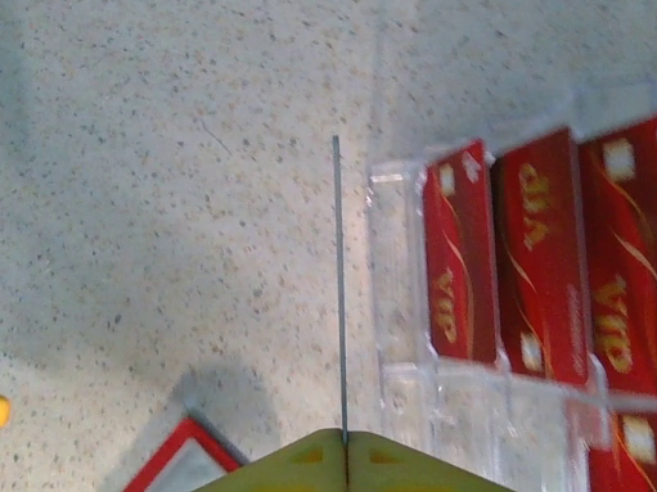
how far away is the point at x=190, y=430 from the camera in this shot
~26.9 centimeters

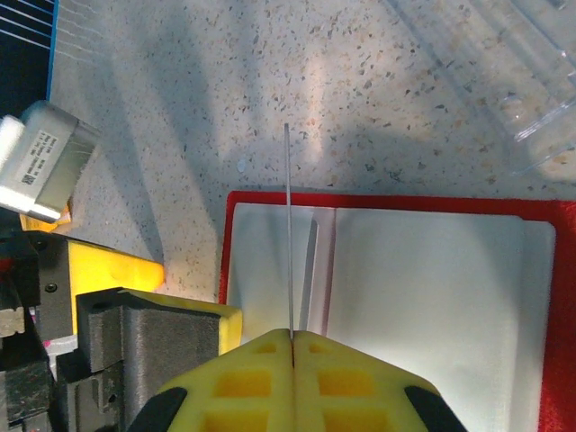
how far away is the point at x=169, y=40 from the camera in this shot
~26.8 centimeters

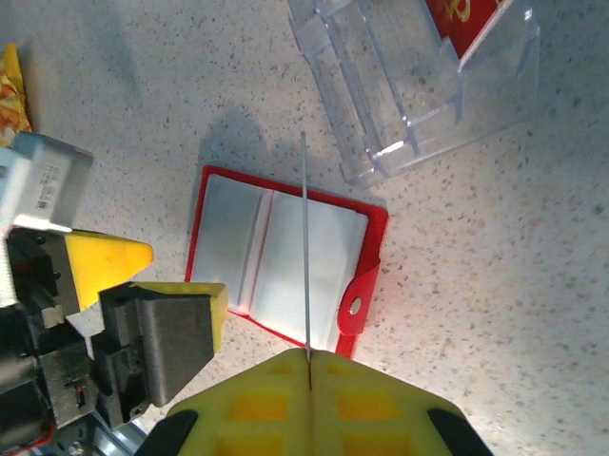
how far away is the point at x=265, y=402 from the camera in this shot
~7.1 centimeters

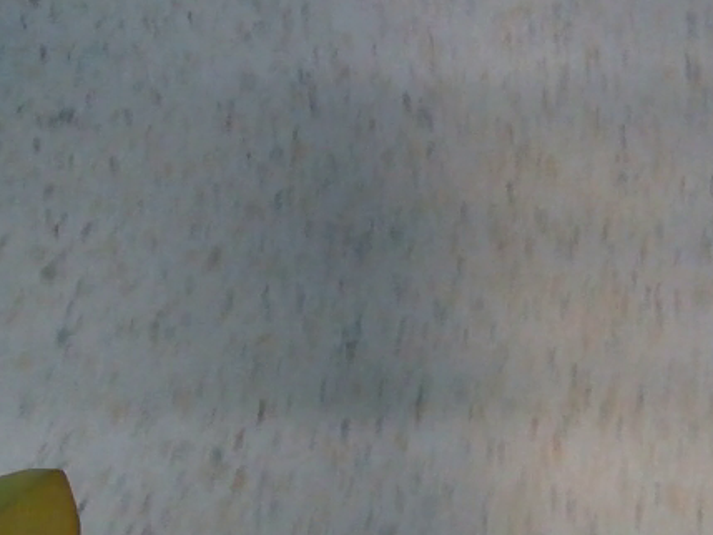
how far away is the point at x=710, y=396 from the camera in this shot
~17.2 centimeters

